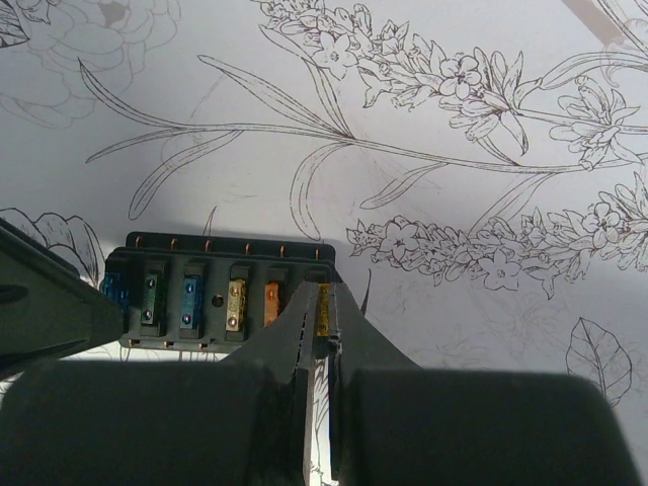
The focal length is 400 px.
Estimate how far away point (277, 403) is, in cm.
4.6
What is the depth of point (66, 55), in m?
0.185
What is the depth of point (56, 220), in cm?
18.4
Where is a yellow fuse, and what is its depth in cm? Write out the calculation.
Position in the image: (237, 286)
Opposite edges: (234, 331), (237, 280)
Span in the image = sqrt((237 - 234)^2 + (331 - 280)^2) = 51 px
True span: about 2.0 cm
Distance = focal length * true span / span in the image = 400 * 2.0 / 51 = 15.7 cm
